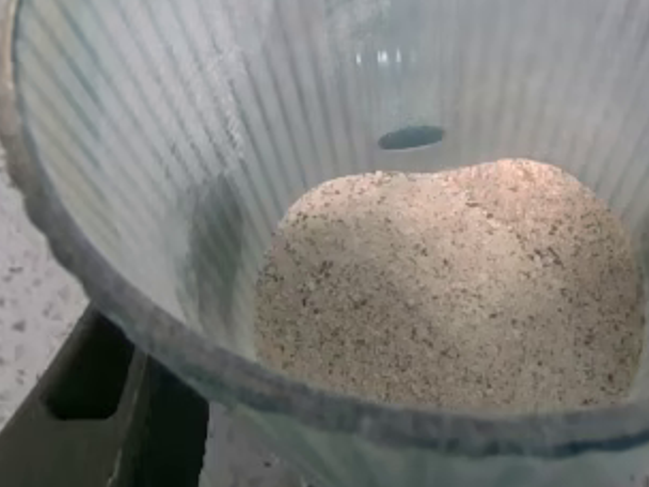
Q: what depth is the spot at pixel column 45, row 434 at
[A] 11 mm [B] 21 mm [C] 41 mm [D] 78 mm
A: [D] 78 mm
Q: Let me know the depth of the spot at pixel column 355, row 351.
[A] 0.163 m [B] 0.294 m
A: [A] 0.163 m
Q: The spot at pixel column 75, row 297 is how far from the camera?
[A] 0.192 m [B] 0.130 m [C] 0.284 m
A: [A] 0.192 m
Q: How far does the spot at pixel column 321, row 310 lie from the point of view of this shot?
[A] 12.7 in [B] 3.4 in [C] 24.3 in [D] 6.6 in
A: [D] 6.6 in
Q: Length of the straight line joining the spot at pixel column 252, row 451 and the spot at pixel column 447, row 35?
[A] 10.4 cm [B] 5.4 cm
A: [A] 10.4 cm
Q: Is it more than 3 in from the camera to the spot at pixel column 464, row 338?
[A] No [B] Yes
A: [B] Yes
